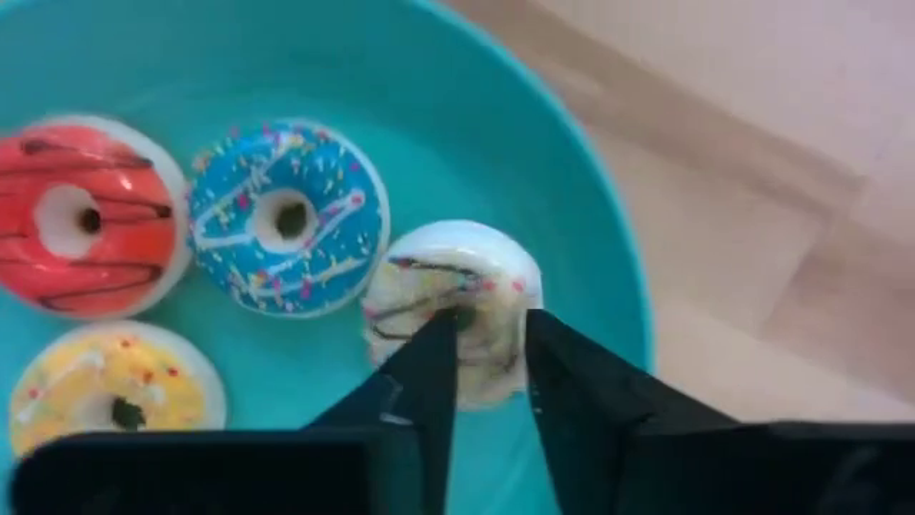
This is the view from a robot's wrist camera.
In camera coordinates, the small white-iced donut at pixel x=428, y=286 has a depth of 105 millimetres.
Ignoring sideways offset, the blue-iced donut at pixel x=286, y=216 is ahead of the fingertips along the gripper's pointing direction by 18 millimetres.
For the fingers to line up with the small white-iced donut at pixel x=428, y=286, the hand should shift 17 millimetres left.
Judging by the wrist camera, the tool tip reaches alignment with the small white-iced donut at pixel x=428, y=286 by moving up.
Measured sideways from the fingers, the position of the blue-iced donut at pixel x=286, y=216 is 53 millimetres left.
To point straight at the blue-iced donut at pixel x=286, y=216, the robot's hand shifts in its camera picture up.
